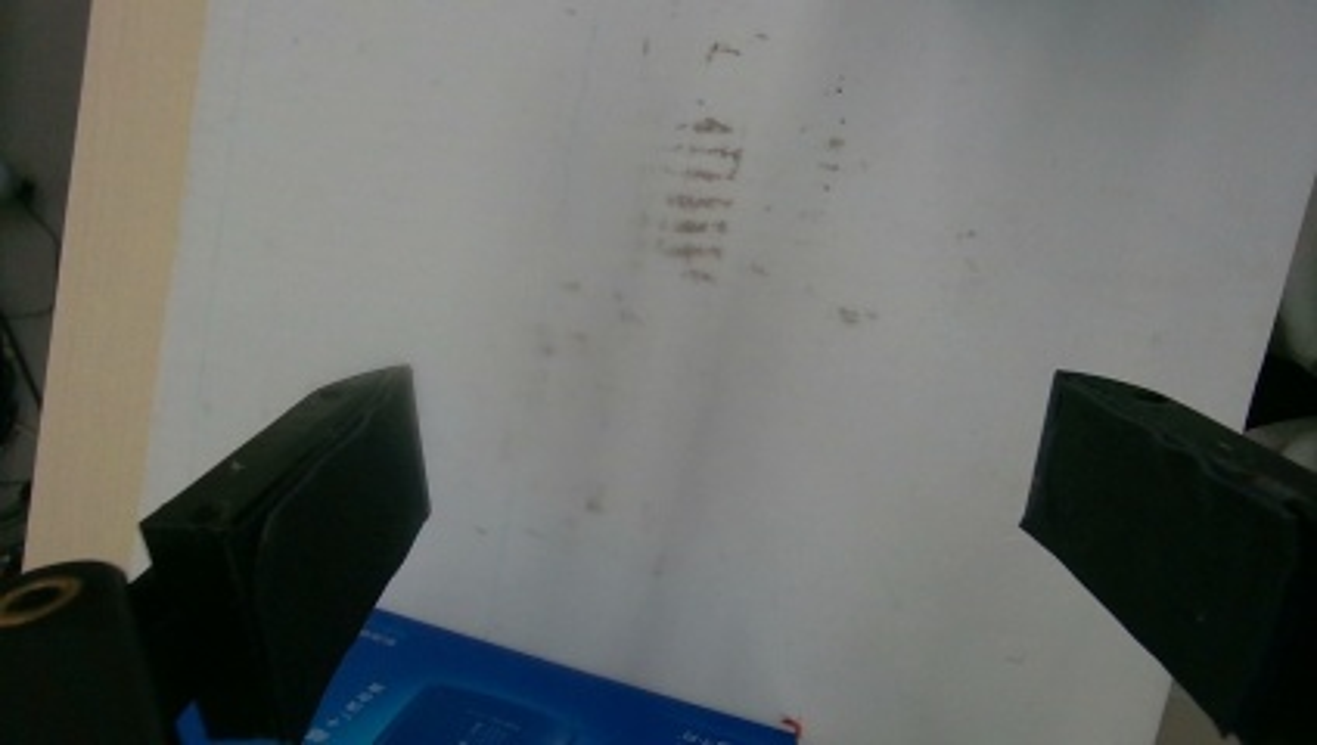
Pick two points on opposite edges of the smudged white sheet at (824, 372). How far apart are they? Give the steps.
True span ≈ 50.7 cm
Edges: (159, 372), (1256, 372)
Apparent span = 1256 - 159 = 1097 px
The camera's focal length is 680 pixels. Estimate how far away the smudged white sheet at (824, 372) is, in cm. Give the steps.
Depth = focal length · true span / apparent span = 680 · 50.7 / 1097 = 31.4 cm
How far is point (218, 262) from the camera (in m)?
0.342
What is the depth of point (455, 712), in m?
0.269
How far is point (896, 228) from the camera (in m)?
0.287
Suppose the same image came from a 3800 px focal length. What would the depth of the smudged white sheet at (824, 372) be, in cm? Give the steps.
Depth = focal length · true span / apparent span = 3800 · 50.7 / 1097 = 175.6 cm
